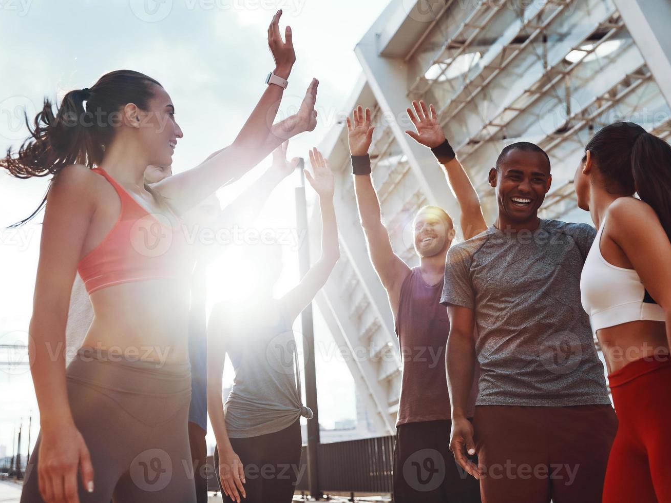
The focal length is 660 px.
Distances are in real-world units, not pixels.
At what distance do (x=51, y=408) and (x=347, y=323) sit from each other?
34.6 m

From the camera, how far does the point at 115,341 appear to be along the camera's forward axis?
1664mm

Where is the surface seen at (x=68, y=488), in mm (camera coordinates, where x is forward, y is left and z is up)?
(1451, 591, -524)

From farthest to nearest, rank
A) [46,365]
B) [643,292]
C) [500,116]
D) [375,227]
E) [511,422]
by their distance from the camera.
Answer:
[500,116] > [375,227] > [511,422] > [643,292] > [46,365]

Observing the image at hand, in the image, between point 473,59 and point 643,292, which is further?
point 473,59

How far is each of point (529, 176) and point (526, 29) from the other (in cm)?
1531

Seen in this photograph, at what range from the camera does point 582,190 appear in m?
2.49

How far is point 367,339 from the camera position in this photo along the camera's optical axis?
34.9 meters

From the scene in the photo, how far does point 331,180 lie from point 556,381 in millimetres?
2009

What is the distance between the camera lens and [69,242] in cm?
160

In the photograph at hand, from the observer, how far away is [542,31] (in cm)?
1648

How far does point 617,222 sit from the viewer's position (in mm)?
2141

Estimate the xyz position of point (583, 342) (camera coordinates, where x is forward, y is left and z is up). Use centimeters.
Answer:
(259, -97, -35)

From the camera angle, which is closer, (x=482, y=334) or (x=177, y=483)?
(x=177, y=483)

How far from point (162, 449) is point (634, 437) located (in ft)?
4.65

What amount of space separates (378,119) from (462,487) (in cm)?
2215

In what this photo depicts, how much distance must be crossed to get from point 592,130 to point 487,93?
151 inches

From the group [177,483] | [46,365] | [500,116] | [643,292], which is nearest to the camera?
[46,365]

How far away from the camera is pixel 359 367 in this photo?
3506 cm

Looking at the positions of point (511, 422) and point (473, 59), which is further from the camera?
point (473, 59)

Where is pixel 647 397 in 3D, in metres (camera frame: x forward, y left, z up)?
(2.03, -0.95, -0.44)

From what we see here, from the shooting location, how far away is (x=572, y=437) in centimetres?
246

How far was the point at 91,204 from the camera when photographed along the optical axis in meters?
1.66
